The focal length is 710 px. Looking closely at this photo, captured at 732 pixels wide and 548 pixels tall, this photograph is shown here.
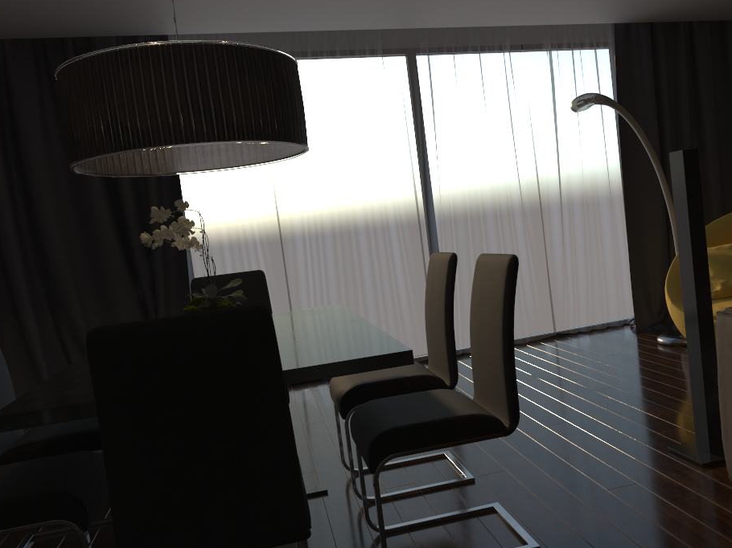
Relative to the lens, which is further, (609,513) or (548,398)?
(548,398)

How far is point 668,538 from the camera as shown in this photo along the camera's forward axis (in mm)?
2188

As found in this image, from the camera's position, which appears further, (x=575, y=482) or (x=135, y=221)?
(x=135, y=221)

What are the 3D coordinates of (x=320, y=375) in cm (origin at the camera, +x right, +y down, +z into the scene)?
(-12, 27, 187)

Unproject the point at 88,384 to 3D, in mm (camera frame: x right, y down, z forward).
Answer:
(-773, 310, 2053)

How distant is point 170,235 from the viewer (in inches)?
98.0

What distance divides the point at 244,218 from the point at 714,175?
3.95 meters

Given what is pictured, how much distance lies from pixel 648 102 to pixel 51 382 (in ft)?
16.6

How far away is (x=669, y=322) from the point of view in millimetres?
5976

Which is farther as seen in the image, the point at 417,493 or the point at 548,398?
the point at 548,398

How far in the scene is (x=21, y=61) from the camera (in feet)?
15.5

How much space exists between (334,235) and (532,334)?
1.90m

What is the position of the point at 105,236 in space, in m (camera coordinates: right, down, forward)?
(-1.72, -0.25, 4.87)

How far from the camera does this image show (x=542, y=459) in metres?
3.08

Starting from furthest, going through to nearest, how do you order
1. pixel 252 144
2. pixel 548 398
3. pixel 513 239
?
pixel 513 239, pixel 548 398, pixel 252 144

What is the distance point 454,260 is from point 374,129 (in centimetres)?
285

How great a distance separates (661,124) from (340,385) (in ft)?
13.7

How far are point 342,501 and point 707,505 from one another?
1.41 meters

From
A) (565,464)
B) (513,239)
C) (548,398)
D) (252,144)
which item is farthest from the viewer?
(513,239)

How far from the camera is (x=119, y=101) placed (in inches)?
85.9

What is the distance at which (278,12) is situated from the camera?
4.44 m

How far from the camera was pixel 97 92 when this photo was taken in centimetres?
220

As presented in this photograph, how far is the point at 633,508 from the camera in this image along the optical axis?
2.45m
